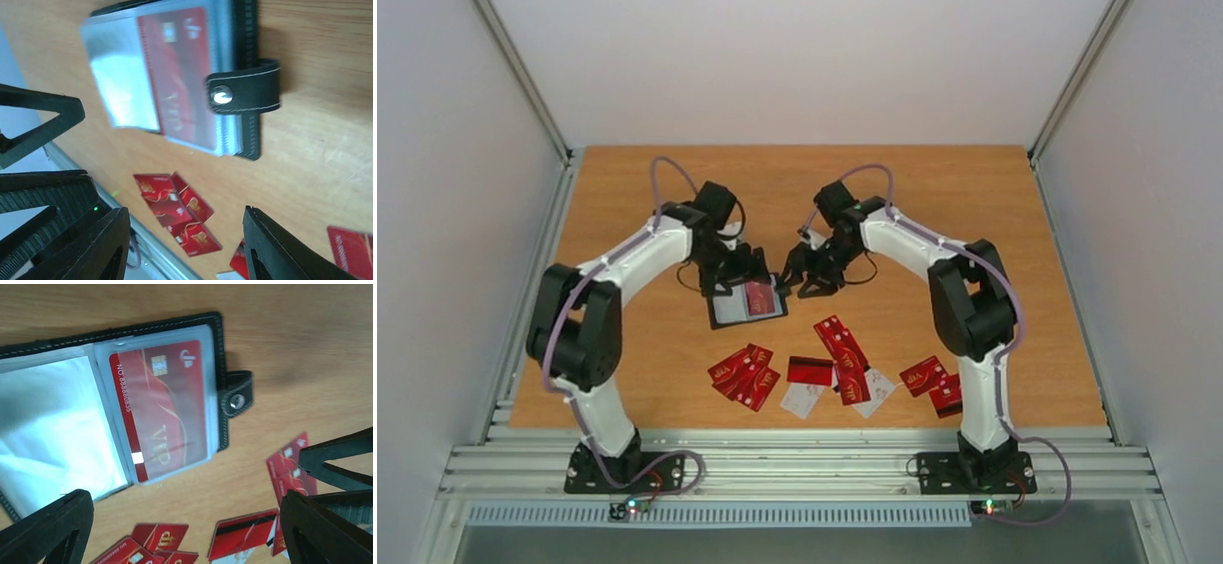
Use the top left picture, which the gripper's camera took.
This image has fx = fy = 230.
The holder at pixel (248, 76) is located 2.7in from the end effector's fingertips.
